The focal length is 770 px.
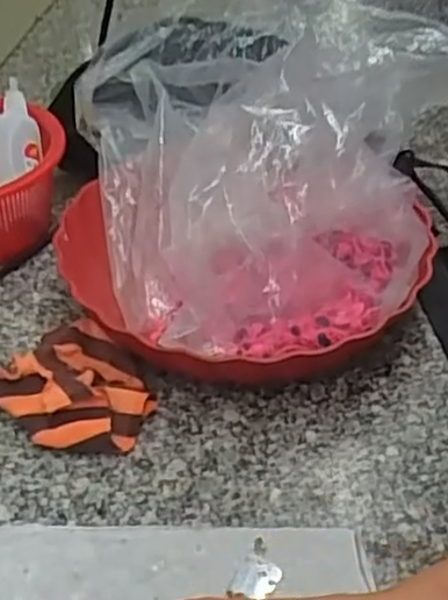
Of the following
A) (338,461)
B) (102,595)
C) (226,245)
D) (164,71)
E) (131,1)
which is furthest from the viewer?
(131,1)

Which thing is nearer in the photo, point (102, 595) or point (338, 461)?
point (102, 595)

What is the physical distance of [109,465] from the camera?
438 mm

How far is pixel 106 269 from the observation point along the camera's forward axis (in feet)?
1.838

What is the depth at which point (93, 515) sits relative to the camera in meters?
0.413

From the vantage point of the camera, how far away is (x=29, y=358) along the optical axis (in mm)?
487

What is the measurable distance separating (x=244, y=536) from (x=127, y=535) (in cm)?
6.1

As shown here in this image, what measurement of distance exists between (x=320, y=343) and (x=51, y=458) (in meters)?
0.172

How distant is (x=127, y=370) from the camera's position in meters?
0.483

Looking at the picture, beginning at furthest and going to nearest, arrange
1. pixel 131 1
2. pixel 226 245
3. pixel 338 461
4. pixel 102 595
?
pixel 131 1, pixel 226 245, pixel 338 461, pixel 102 595

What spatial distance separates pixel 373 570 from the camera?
0.379 metres

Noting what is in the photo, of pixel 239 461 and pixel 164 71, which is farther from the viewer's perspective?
pixel 164 71

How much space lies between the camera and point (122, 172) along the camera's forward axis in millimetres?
575

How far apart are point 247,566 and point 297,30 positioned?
44.7 cm

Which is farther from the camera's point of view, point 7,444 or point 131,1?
point 131,1

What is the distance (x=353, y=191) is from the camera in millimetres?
495

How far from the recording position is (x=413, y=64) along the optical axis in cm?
55.9

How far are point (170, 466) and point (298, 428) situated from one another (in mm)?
80

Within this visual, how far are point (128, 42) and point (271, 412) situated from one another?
31.5 cm

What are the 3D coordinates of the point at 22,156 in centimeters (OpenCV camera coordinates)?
(-14.6, -10.2, 59.1)

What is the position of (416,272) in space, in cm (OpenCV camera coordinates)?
(12.2, -1.7, 48.9)

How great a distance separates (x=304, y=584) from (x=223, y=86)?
36.4 centimetres

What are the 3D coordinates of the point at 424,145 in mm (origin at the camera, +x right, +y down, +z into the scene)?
(182, -137, 708)
